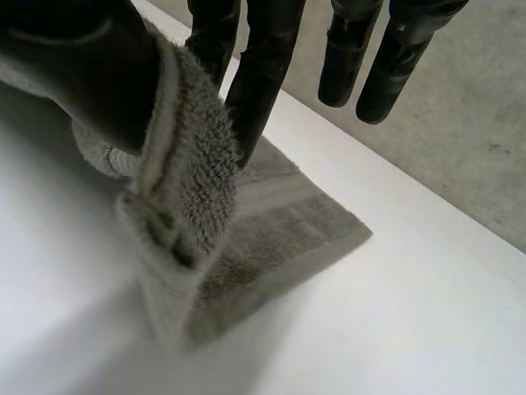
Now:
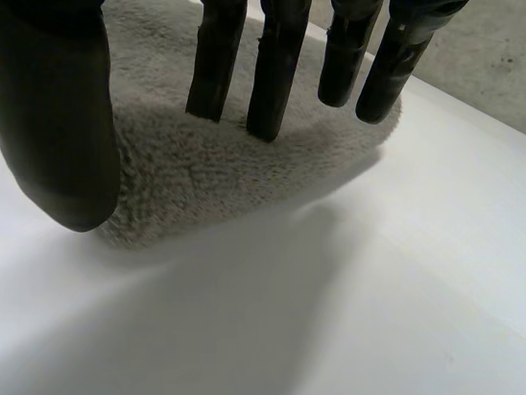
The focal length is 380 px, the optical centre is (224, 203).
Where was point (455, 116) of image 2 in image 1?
[321, 142]
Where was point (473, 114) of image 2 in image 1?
[341, 139]
